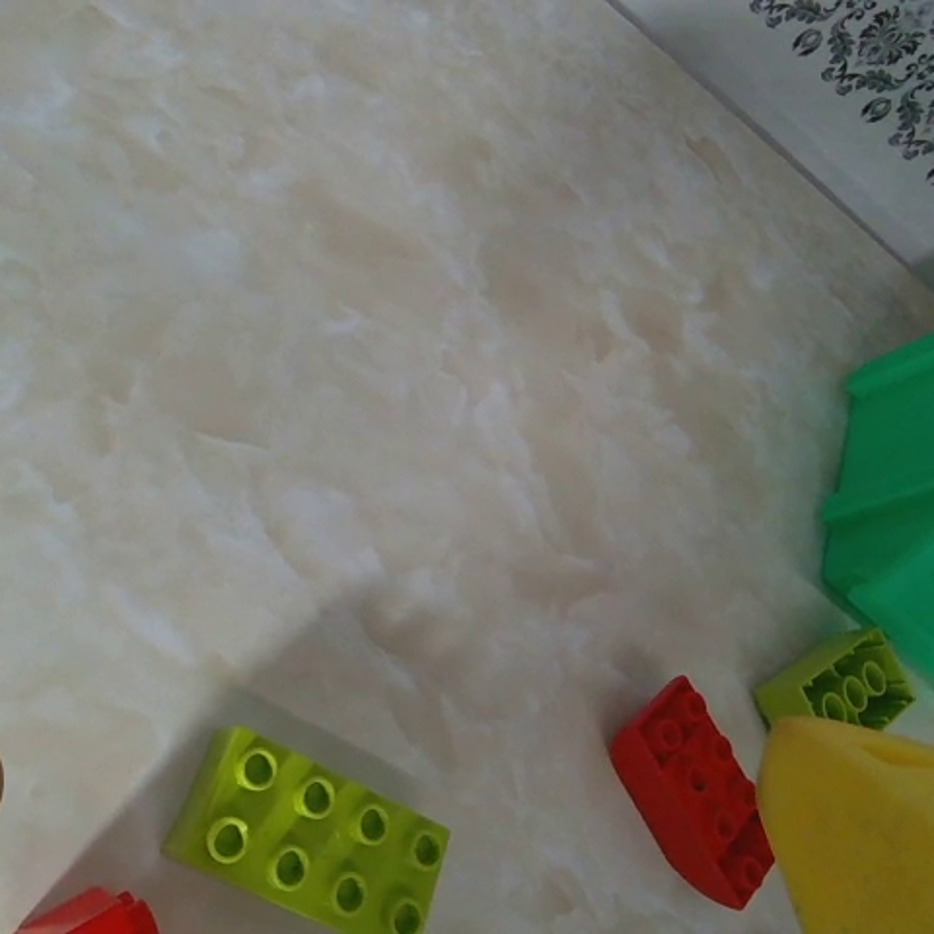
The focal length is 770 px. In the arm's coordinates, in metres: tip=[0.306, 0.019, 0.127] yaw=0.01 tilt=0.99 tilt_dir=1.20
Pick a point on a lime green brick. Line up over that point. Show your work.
Lime green brick: pixel (271, 822)
Going straight down, the gripper lands at: (147, 786)
Gap right in the picture ≈ 0.024 m
Gap up in the picture ≈ -0.008 m
Picture right, in the arm's axes = (cos(yaw), sin(yaw)) = (cos(0.01), sin(0.01)) = (1.000, 0.010)
Picture up, in the arm's axes = (-sin(yaw), cos(yaw)) = (-0.010, 1.000)
Move = gap right × picture right + gap up × picture up = 0.024 × (1.000, 0.010) + (-0.008) × (-0.010, 1.000) = (0.024, -0.008) m
New position = tip + move = (0.306, 0.019) + (0.024, -0.008) = (0.330, 0.011) m
Distance to move = √(0.024² + (-0.008)²) = 0.025 m
Lined up before the move (within 0.02 m)? 0.025 ≥ 0.02, so no
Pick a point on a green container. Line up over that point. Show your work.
Green container: pixel (915, 516)
Going straight down, the gripper lands at: (147, 786)
Gap right in the picture ≈ 0.281 m
Gap up in the picture ≈ 0.106 m
Picture right, in the arm's axes = (cos(yaw), sin(yaw)) = (cos(0.01), sin(0.01)) = (1.000, 0.010)
Picture up, in the arm's axes = (-sin(yaw), cos(yaw)) = (-0.010, 1.000)
Move = gap right × picture right + gap up × picture up = 0.281 × (1.000, 0.010) + 0.106 × (-0.010, 1.000) = (0.280, 0.109) m
New position = tip + move = (0.306, 0.019) + (0.280, 0.109) = (0.586, 0.128) m
Distance to move = √(0.280² + 0.109²) = 0.300 m
Lined up before the move (within 0.02 m)? 0.300 ≥ 0.02, so no
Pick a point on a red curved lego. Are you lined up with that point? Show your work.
Red curved lego: pixel (685, 783)
Going straight down, the gripper lands at: (147, 786)
Gap right in the picture ≈ 0.157 m
Gap up in the picture ≈ 0.003 m
Picture right, in the arm's axes = (cos(yaw), sin(yaw)) = (cos(0.01), sin(0.01)) = (1.000, 0.010)
Picture up, in the arm's axes = (-sin(yaw), cos(yaw)) = (-0.010, 1.000)
Move = gap right × picture right + gap up × picture up = 0.157 × (1.000, 0.010) + 0.003 × (-0.010, 1.000) = (0.157, 0.005) m
New position = tip + move = (0.306, 0.019) + (0.157, 0.005) = (0.463, 0.024) m
Distance to move = √(0.157² + 0.005²) = 0.157 m
Lined up (within 0.02 m)? 0.157 ≥ 0.02, so no
